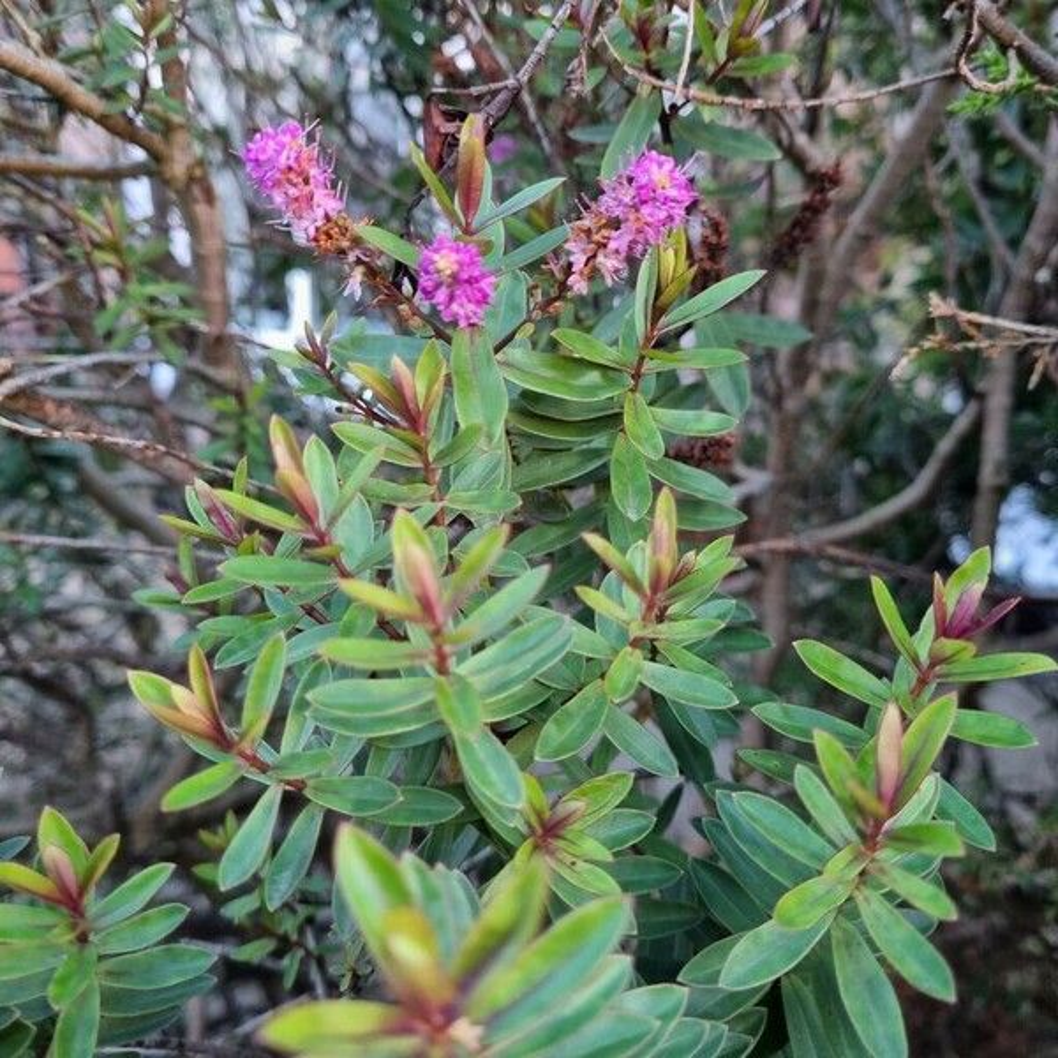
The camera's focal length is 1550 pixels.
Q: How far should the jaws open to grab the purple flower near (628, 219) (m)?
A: 0.027 m
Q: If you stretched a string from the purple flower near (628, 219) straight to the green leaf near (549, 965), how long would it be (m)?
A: Close to 0.281 m.
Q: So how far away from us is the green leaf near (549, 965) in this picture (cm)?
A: Somewhere near 36.7 cm.
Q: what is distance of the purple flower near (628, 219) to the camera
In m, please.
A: I'd estimate 0.548 m.
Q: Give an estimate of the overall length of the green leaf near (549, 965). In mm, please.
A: It's about 45 mm long.
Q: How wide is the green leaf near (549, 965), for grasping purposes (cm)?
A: Close to 1.5 cm.
